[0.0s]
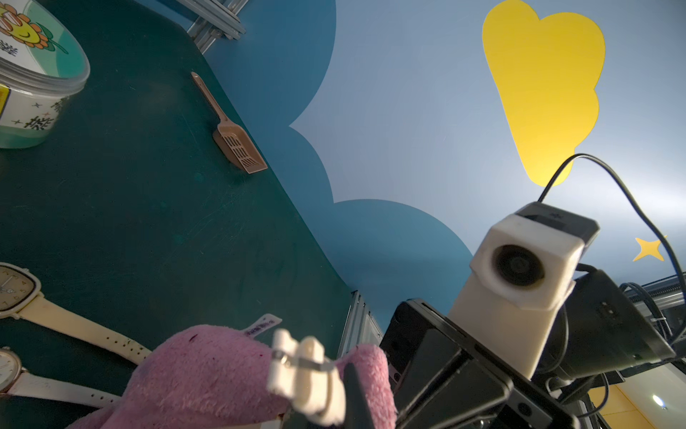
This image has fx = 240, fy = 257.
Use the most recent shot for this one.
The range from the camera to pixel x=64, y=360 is 18.2 centimetres.
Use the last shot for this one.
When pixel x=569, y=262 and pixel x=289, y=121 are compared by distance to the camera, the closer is pixel x=569, y=262.
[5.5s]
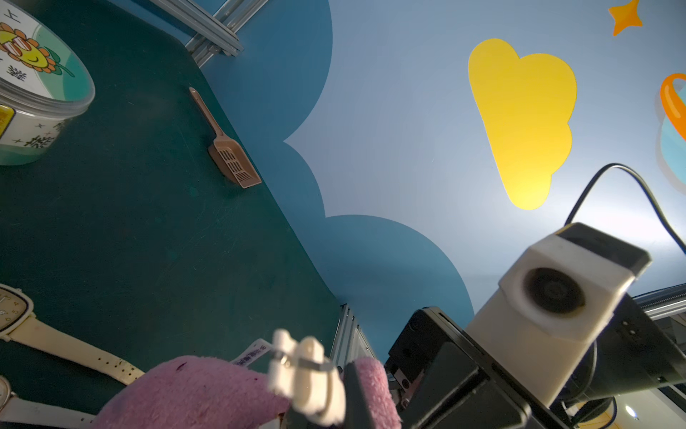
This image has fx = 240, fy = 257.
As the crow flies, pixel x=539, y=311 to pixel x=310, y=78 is 60.1 centimetres.
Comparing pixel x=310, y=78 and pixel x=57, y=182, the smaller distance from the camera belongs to pixel x=57, y=182.
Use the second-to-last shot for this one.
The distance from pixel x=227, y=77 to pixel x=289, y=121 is 18.0 centimetres.
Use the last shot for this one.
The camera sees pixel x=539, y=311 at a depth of 10.9 centimetres.
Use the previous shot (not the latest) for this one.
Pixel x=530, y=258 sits 10.7 centimetres from the camera.
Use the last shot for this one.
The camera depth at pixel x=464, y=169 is 55.8 centimetres.
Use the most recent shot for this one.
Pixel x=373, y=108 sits 55.2 centimetres from the camera.
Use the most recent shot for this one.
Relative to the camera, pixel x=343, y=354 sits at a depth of 57.7 centimetres.
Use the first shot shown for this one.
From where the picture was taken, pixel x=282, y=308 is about 41.3 centimetres away.
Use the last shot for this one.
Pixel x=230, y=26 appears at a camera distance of 53.9 centimetres.
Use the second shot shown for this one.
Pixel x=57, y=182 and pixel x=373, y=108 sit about 52.6 centimetres from each other.
